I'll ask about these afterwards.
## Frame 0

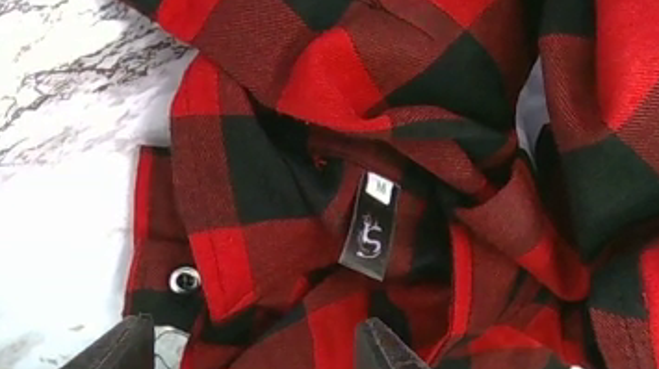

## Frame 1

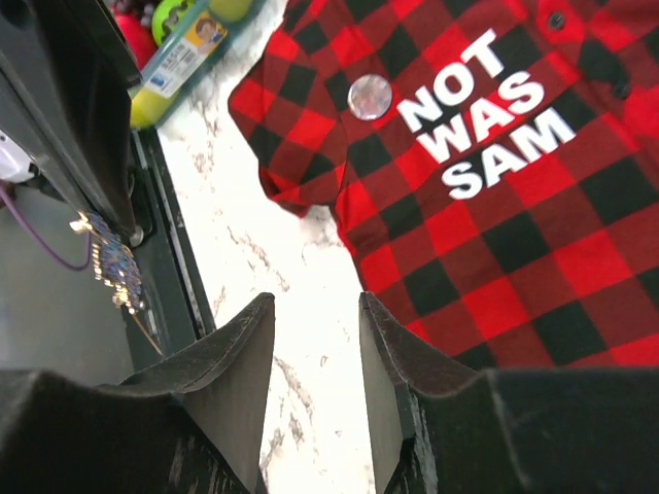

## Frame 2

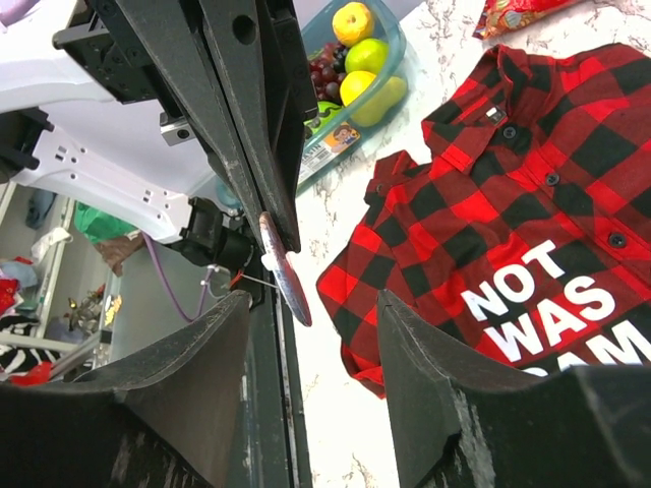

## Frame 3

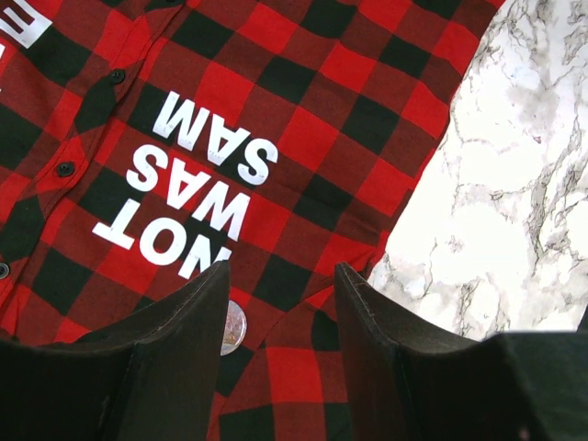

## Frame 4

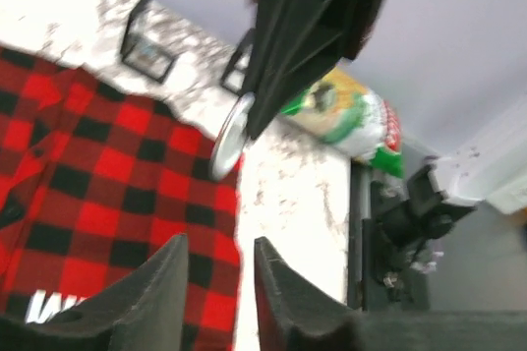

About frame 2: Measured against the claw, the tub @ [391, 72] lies right.
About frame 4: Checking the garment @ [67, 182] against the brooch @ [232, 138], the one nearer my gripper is the brooch.
